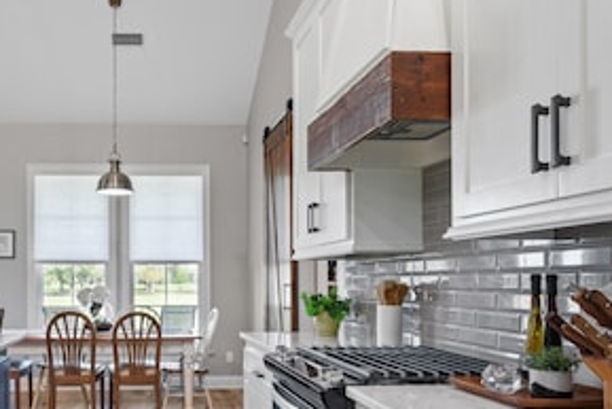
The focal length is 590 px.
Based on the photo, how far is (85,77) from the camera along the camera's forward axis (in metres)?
5.50

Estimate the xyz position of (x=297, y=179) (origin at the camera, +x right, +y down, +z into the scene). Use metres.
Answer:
(-0.07, -0.13, 3.27)

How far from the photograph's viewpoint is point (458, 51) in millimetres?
1726

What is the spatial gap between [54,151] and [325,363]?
195 inches

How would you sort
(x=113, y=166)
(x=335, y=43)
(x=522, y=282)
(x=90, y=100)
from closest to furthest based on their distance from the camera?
(x=522, y=282) < (x=335, y=43) < (x=113, y=166) < (x=90, y=100)

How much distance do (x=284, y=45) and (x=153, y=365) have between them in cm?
274

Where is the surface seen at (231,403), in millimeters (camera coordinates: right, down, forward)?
(-681, 1828, 5226)

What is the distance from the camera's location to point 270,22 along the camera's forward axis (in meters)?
5.36

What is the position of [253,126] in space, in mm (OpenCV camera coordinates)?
(-587, -783, 6181)

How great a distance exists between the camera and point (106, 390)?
5189 millimetres

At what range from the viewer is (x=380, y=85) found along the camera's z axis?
5.81 feet

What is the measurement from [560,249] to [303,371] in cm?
78

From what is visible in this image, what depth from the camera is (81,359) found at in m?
4.17

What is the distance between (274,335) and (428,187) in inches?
46.1

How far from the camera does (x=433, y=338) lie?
249 centimetres

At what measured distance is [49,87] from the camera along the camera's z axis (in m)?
5.53

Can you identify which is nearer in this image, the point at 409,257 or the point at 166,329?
the point at 409,257

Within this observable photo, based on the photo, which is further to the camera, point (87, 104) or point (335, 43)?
point (87, 104)

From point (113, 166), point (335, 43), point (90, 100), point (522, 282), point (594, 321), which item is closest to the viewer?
point (594, 321)

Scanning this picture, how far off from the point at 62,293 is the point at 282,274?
104 inches

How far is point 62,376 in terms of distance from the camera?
13.0ft

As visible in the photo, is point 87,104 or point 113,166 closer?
point 113,166

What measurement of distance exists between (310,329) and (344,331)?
800 mm
